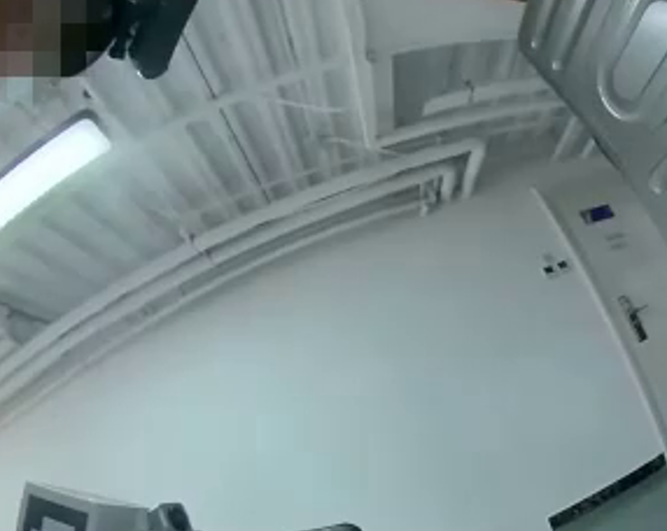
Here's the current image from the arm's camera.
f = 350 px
Prompt: Using depth, how far is the point at 465,189 from the point at 283,303?
Response: 1.43 meters

Prompt: Kindly provide the distance between the point at 255,478 and the point at 661,117.
Response: 2.36 meters

Prompt: distance camera the point at 348,485
Response: 1.74 meters

Prompt: Find the depth of the point at 255,478.
Response: 1.87 meters

Prompt: Depth estimate for the point at 264,515, please.
Response: 1.75 meters

Prompt: Is the point at 283,303 nearer the camera than the point at 661,117 is?
Response: no

Prompt: As seen in the photo, which lies farther from the camera: the point at 430,364 or the point at 465,189?
Response: the point at 465,189

Prompt: Measure the straight-line distance from the point at 348,485 to the point at 264,515.
Response: 0.56 meters

